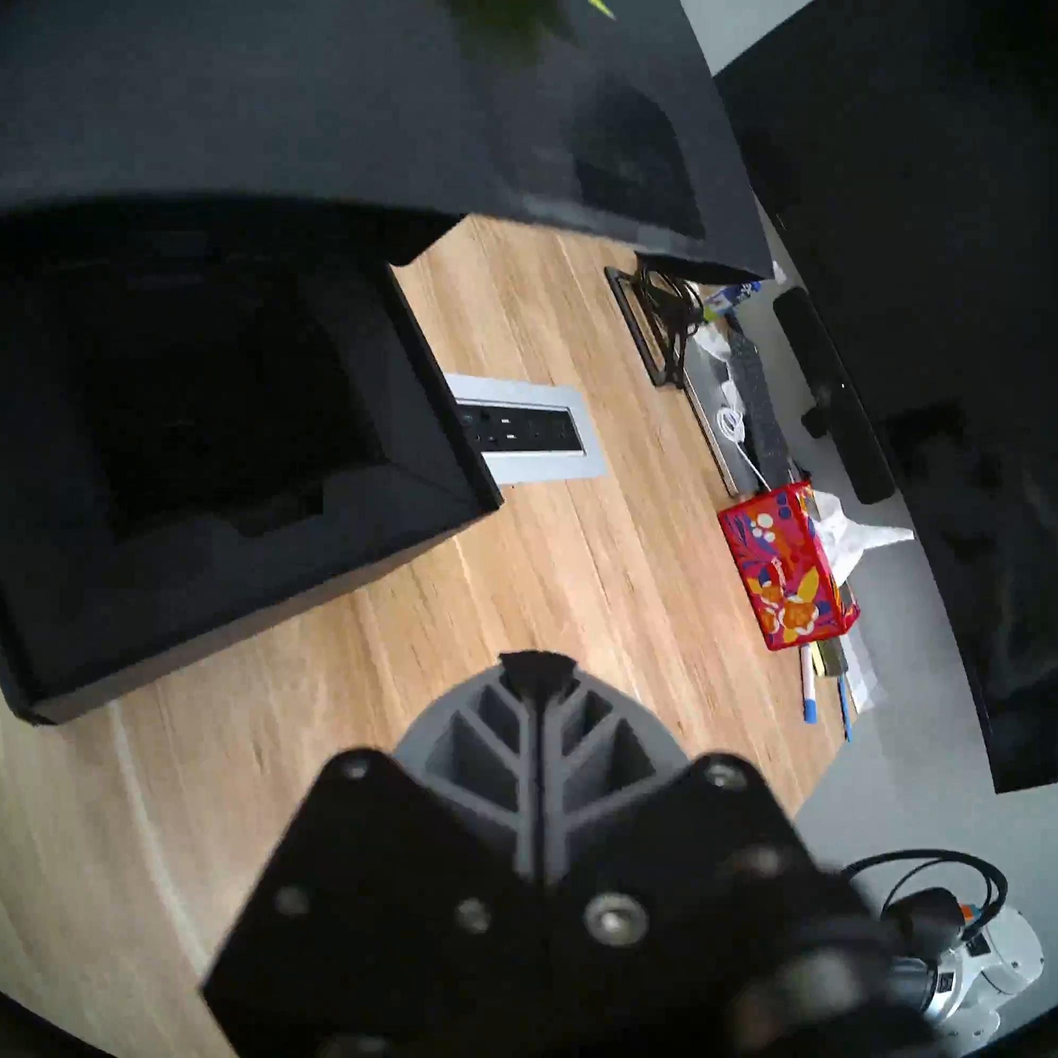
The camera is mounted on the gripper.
- Ignore everything else; how wide is the box seen at column 798, row 604 in millimeters?
- 123mm
- I'd like the real length of the box seen at column 798, row 604, please. Use millimeters.
- 223mm
